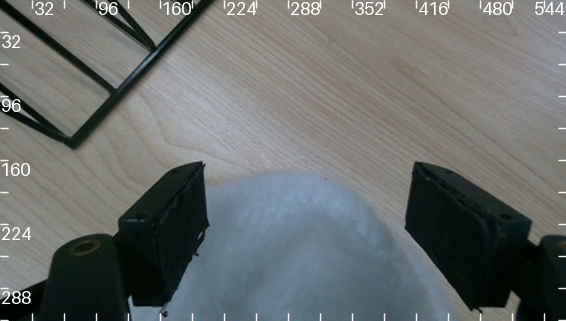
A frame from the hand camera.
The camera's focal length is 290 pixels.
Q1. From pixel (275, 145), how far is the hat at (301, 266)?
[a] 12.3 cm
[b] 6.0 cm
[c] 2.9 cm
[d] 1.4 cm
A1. b

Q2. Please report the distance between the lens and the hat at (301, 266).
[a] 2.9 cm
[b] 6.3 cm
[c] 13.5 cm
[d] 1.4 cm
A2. c

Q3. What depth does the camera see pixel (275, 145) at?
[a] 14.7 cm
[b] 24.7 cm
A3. a

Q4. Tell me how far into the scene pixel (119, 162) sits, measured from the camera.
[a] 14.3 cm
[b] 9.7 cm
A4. a

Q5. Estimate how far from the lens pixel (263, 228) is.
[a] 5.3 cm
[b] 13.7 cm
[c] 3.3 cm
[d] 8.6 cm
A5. b

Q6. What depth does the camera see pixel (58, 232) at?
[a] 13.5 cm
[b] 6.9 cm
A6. a

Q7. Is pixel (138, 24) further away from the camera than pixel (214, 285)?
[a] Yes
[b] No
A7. a

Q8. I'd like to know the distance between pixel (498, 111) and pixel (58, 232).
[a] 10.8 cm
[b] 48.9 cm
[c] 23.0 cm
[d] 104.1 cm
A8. c

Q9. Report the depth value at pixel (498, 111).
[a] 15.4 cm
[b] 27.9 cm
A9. a

